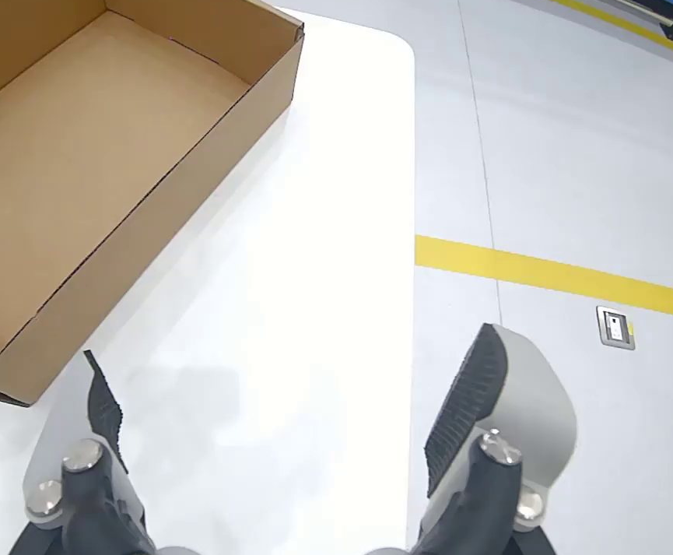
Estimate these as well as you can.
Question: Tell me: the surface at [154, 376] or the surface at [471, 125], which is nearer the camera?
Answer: the surface at [154, 376]

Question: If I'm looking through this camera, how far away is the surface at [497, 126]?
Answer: 122.9 centimetres

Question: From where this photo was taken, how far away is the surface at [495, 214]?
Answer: 107.6 centimetres

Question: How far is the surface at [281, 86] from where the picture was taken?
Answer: 27.7 centimetres

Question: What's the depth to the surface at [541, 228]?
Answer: 109.5 centimetres

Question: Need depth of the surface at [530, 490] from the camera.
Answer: 8.1 centimetres

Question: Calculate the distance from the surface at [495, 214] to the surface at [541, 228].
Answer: 14.1 centimetres

